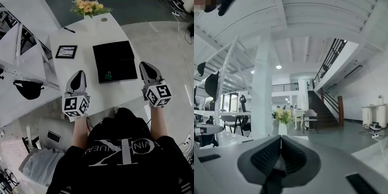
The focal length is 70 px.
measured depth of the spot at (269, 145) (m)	0.07
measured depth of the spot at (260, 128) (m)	0.74
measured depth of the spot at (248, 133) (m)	1.34
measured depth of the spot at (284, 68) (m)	6.02
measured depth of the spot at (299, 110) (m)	2.66
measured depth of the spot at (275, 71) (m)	6.18
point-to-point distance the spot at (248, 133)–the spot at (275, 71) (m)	5.85
